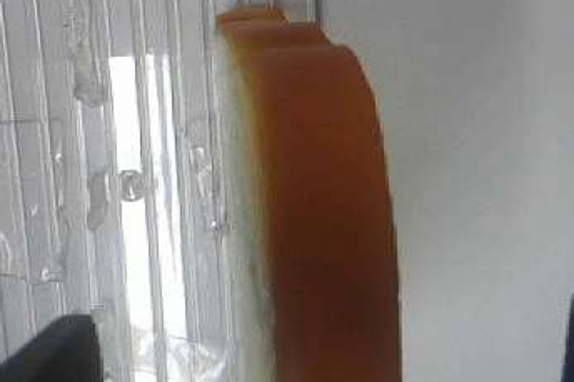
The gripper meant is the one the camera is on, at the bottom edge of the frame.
(1) What planar nudge makes the fingers point straight at the bread seen at (311, 231)? I need it in cm. A rough figure will do.
Solution: 0 cm to the left, then 2 cm up
